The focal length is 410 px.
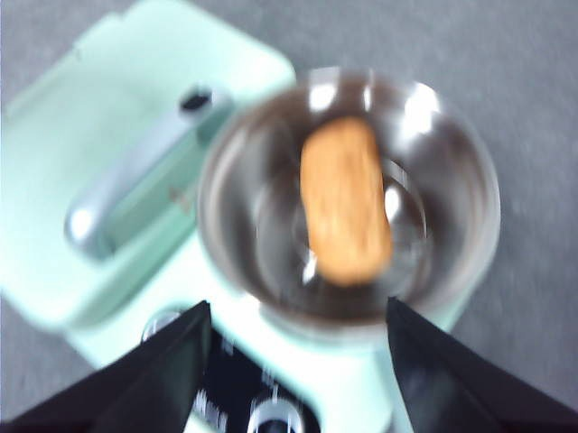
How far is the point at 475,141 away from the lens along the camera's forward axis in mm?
213

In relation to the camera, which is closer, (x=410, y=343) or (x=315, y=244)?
(x=410, y=343)

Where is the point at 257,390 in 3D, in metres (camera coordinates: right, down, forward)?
(-0.024, 0.111, 0.259)

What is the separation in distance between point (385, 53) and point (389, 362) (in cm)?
31.0

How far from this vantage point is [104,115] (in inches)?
11.86

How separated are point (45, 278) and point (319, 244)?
17.8 cm

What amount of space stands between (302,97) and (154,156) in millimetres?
96

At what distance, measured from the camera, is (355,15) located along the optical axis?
0.445 meters

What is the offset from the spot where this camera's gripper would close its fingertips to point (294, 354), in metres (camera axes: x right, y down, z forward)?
(-0.002, 0.062, 0.144)

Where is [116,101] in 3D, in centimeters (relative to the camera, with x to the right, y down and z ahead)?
(-13.5, -8.5, 30.6)

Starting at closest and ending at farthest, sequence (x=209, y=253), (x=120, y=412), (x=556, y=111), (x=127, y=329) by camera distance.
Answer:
(x=120, y=412)
(x=209, y=253)
(x=127, y=329)
(x=556, y=111)

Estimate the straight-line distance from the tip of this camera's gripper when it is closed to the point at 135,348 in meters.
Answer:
0.048

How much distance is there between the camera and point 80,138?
0.968 ft

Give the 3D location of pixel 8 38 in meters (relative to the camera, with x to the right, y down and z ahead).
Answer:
(-0.330, -0.204, 0.465)

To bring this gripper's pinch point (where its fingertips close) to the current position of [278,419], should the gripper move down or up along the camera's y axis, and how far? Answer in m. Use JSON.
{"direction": "down", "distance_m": 0.089}

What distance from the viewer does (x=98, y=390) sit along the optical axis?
7.6 cm

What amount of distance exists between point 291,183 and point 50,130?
0.611 ft

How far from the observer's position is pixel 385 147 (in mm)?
253

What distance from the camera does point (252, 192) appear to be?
0.807 ft

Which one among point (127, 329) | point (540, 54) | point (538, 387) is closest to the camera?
point (127, 329)

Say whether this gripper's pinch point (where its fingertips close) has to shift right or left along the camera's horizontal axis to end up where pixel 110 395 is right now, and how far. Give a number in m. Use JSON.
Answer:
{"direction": "left", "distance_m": 0.035}

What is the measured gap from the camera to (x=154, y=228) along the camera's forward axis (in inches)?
10.67

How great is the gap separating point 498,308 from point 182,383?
0.294m

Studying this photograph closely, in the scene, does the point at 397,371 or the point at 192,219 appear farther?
the point at 192,219

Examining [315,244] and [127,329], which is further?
[127,329]

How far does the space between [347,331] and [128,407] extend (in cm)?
12.3

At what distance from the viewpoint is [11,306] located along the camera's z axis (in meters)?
0.348
